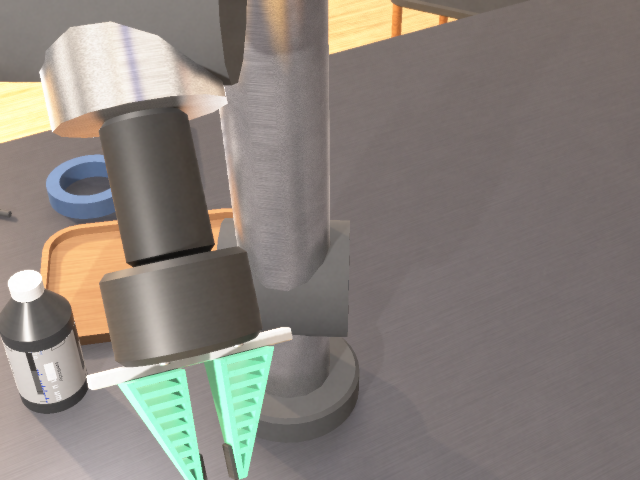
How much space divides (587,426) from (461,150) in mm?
489

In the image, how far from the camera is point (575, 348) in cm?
96.5

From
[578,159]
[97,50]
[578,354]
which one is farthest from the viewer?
[578,159]

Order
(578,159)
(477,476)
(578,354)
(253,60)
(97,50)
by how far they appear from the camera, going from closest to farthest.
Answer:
1. (97,50)
2. (253,60)
3. (477,476)
4. (578,354)
5. (578,159)

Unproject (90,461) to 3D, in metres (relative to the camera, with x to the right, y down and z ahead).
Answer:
(-0.216, 0.209, 0.855)

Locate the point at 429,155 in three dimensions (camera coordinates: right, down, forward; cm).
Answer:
(15.1, -11.6, 125.1)

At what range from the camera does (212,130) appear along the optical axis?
1.305m

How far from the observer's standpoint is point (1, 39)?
38.9 cm

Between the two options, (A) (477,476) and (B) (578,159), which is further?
(B) (578,159)

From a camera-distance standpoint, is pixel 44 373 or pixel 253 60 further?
pixel 44 373

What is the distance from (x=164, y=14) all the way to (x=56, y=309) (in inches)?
20.98

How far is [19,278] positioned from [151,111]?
0.489 m

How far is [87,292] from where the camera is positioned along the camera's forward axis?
3.393 feet

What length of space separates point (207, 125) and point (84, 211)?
256mm

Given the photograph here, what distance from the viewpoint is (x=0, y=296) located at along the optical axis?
3.393 ft

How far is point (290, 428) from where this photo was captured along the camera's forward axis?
85.3 centimetres

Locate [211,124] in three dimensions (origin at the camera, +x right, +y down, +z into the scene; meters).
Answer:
(-0.157, -0.167, 1.317)

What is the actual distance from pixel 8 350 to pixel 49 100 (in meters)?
0.513

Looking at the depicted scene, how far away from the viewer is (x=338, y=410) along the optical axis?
86.6 cm

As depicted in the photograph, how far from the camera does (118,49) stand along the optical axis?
379 mm

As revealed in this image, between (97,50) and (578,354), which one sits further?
(578,354)

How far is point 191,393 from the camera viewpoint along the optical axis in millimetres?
920

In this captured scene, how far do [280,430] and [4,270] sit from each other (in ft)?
1.384
